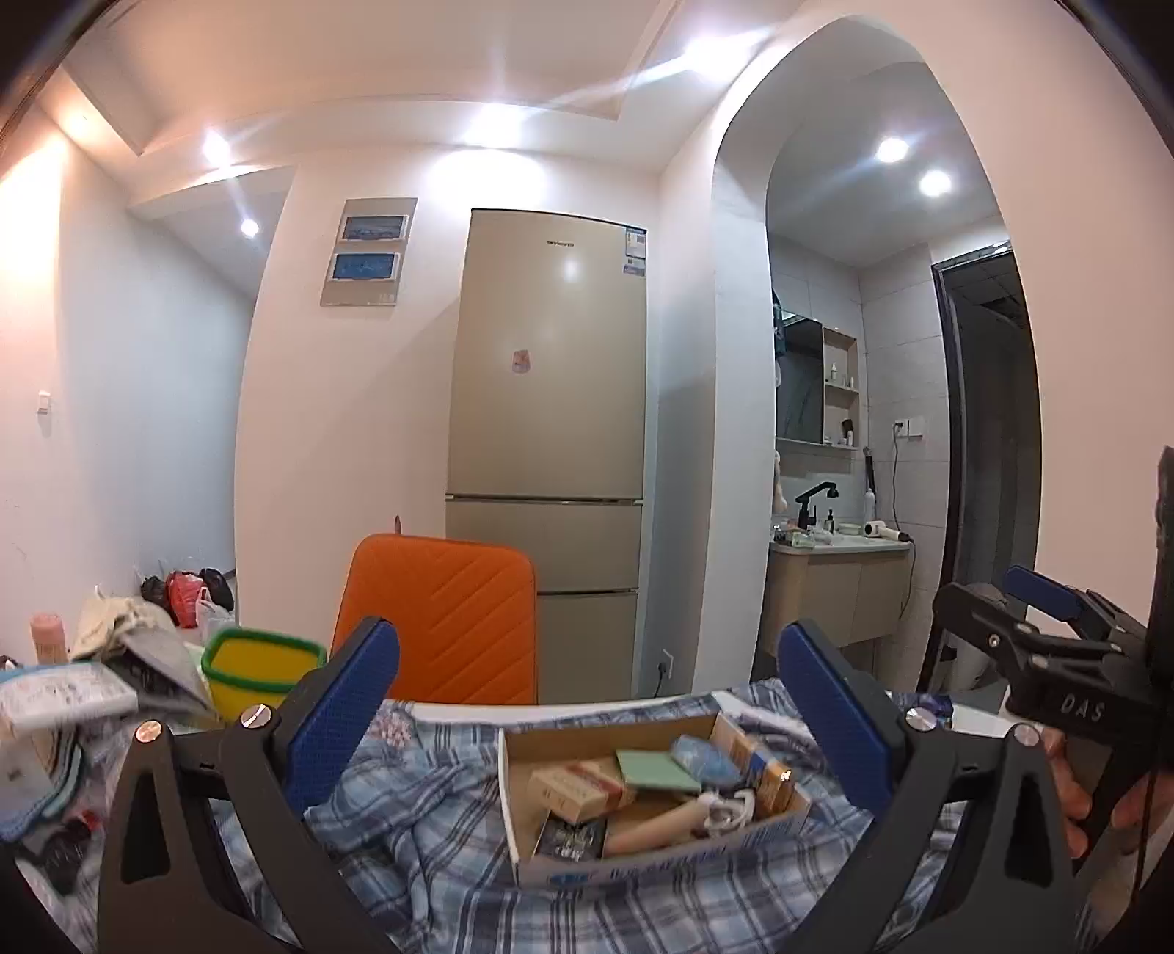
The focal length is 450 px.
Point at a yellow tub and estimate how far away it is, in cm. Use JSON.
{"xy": [250, 667], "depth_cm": 36.9}
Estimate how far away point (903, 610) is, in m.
1.551
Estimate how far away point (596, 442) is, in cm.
117.4
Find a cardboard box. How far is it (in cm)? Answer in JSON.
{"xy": [523, 753], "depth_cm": 39.2}
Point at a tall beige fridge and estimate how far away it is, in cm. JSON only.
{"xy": [548, 372], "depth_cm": 113.8}
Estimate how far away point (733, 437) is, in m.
1.357
